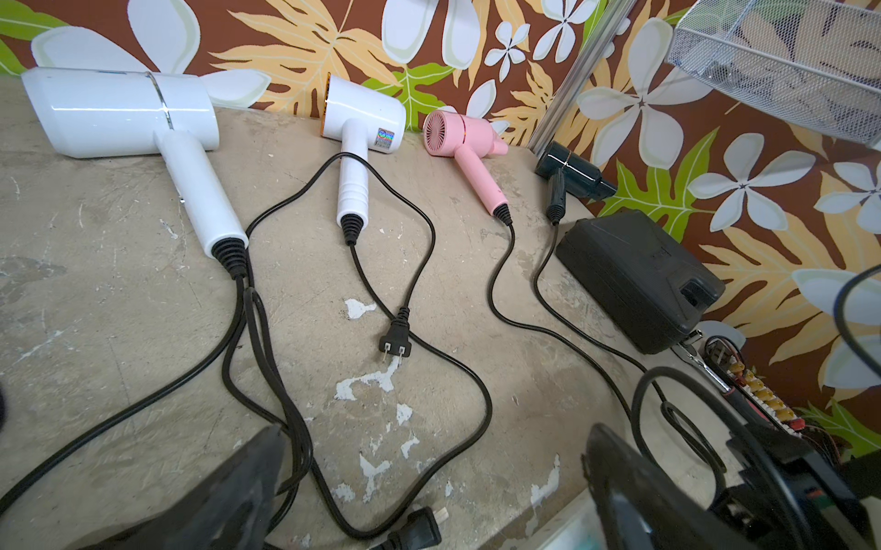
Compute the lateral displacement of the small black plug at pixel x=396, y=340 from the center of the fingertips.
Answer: Left 0.035 metres
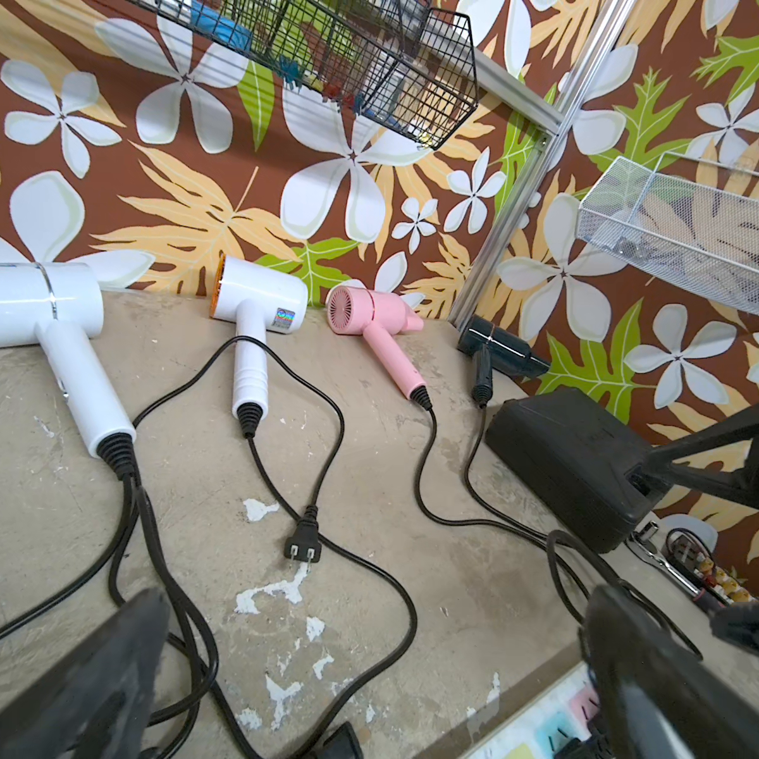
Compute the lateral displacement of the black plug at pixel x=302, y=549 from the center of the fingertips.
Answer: Left 0.059 metres
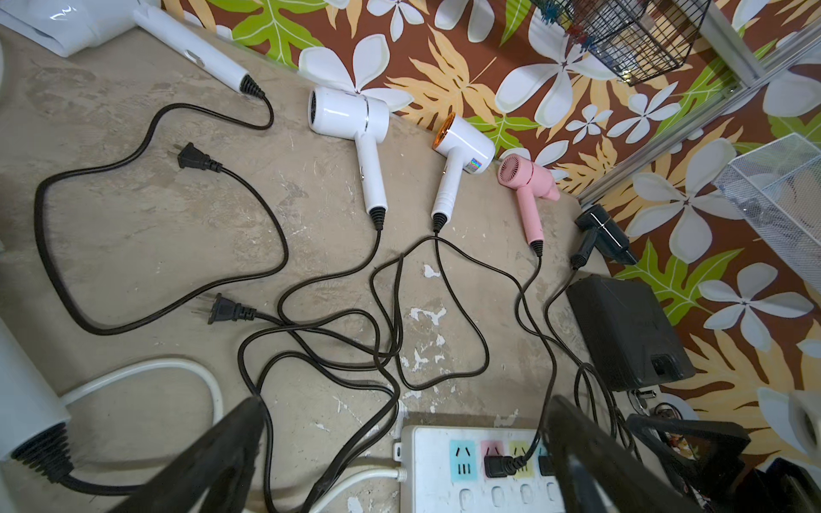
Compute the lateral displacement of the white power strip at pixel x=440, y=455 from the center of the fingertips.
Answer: Right 0.034 metres
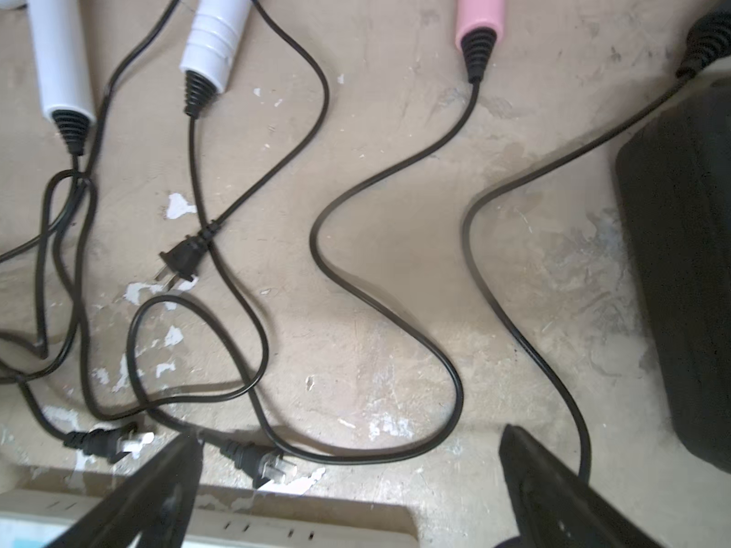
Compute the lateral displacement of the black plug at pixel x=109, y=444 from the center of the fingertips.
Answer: Left 0.159 metres
